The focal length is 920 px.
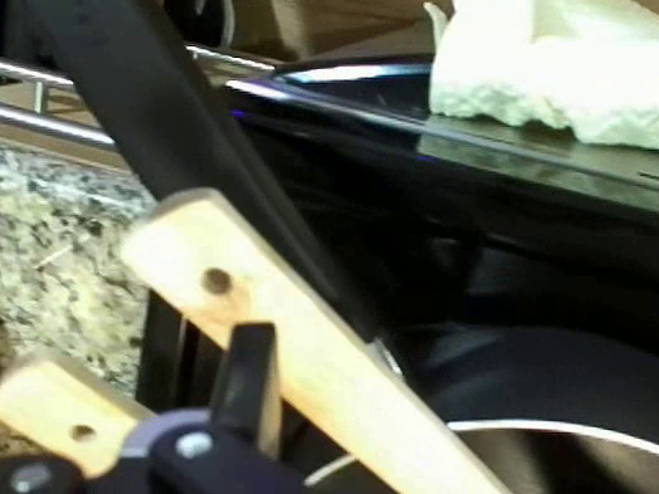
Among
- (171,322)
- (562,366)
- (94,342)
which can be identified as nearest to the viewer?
(562,366)

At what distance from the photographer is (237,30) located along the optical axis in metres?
1.237

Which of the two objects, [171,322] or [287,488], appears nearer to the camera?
[287,488]

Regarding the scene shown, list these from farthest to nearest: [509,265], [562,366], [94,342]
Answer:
[94,342]
[509,265]
[562,366]

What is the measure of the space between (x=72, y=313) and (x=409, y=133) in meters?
0.191

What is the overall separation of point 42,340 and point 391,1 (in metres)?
0.848

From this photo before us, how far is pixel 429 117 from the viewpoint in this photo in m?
0.395

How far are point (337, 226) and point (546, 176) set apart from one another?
7.9 centimetres

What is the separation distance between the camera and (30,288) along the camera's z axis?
444 mm

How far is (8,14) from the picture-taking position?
2.556 ft

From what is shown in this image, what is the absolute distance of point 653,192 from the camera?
33.8 cm

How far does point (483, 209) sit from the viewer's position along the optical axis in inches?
12.95

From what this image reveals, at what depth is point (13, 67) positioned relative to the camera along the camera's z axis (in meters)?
0.637

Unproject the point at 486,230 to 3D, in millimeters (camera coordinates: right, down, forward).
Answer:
(57, -6, 332)

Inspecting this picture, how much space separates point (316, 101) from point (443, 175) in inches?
3.05

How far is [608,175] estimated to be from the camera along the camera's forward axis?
1.161ft

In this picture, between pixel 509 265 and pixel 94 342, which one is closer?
pixel 509 265

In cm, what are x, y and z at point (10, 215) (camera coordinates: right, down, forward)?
(-14.8, -1.4, 43.6)

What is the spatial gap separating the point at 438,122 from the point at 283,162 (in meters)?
0.079

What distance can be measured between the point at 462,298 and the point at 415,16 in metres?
0.898

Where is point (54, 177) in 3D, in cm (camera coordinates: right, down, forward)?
(-12.6, -3.2, 43.0)

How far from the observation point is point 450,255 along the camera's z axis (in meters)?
0.341
